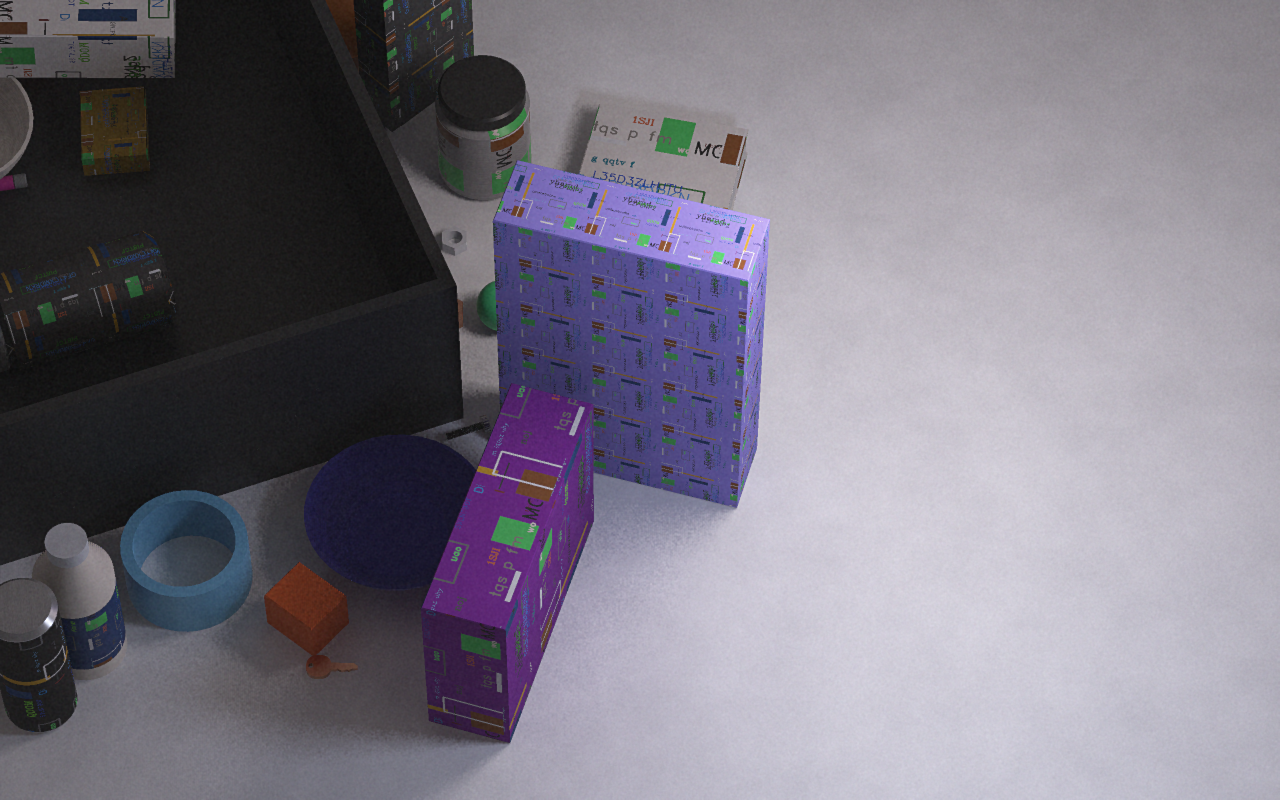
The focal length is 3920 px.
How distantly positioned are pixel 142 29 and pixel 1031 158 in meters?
0.719

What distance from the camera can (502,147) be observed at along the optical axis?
3077 mm

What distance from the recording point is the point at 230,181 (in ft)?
10.298

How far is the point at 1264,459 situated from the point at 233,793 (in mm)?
825

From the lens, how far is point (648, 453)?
9.644ft

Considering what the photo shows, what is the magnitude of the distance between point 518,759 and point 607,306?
13.21 inches

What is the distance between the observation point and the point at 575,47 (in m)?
3.226

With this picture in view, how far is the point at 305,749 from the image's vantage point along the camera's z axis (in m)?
2.842

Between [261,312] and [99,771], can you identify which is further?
[261,312]

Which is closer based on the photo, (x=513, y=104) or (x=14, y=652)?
(x=14, y=652)

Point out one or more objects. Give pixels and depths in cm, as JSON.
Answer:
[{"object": "bolt", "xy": [471, 428], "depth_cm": 299.4}]

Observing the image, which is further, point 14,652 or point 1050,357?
point 1050,357

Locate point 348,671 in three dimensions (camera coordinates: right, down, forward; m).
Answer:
(-0.214, 0.200, 2.878)

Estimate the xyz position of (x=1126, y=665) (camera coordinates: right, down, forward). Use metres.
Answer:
(0.359, 0.196, 2.888)

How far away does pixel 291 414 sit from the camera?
114.99 inches

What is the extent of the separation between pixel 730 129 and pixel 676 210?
1.263ft

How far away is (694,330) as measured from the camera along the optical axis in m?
2.796

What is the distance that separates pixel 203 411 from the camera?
2.875 meters
